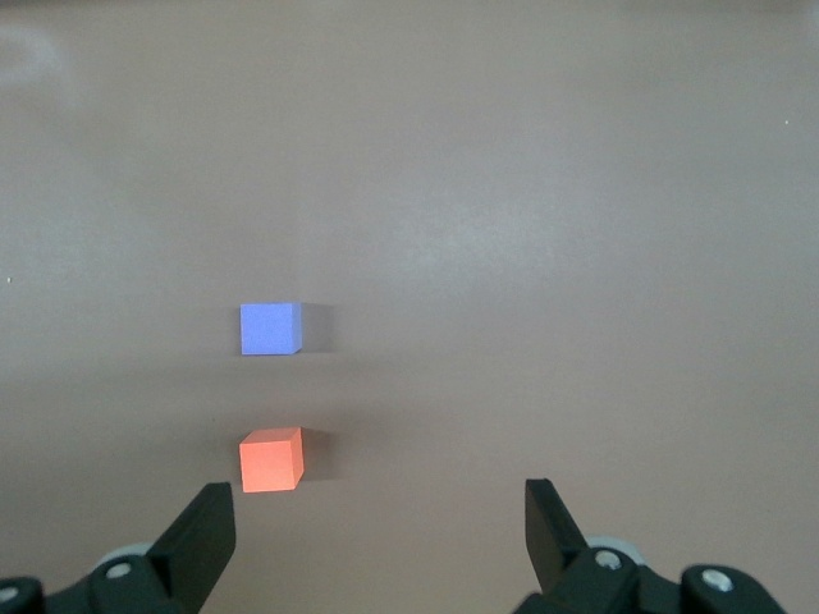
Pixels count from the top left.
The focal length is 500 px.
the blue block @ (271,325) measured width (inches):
3
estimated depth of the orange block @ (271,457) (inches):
23
